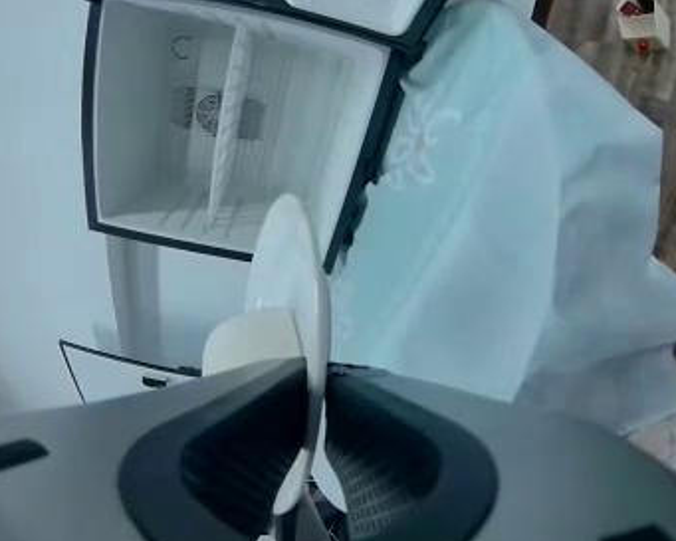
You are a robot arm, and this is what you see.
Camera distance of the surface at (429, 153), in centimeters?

30.7 centimeters

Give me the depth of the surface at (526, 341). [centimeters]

18.1 centimeters

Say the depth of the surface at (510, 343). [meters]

0.193 meters

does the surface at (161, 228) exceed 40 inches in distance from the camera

no

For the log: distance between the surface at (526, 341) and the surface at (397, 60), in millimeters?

368 millimeters

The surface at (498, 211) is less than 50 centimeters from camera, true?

yes

